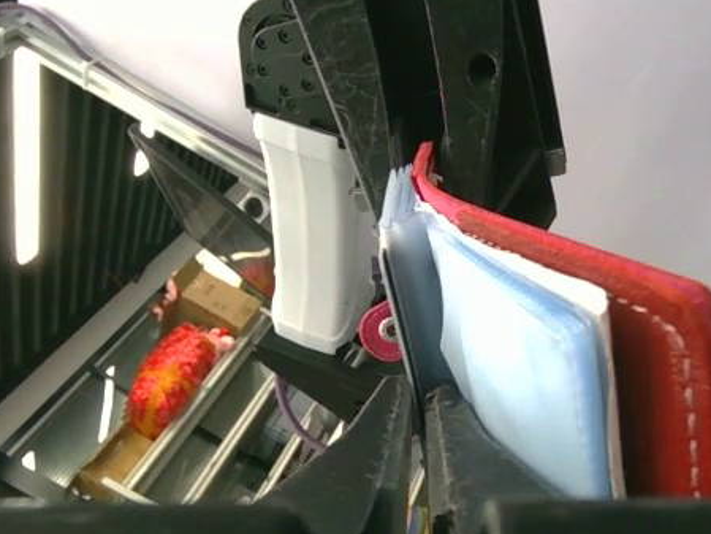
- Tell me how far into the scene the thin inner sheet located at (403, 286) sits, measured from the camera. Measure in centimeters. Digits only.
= 13.6
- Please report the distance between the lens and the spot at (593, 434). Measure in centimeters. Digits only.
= 8.4
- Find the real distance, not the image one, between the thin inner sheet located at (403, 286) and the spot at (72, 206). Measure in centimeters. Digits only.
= 388.3
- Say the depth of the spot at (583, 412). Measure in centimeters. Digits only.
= 8.5
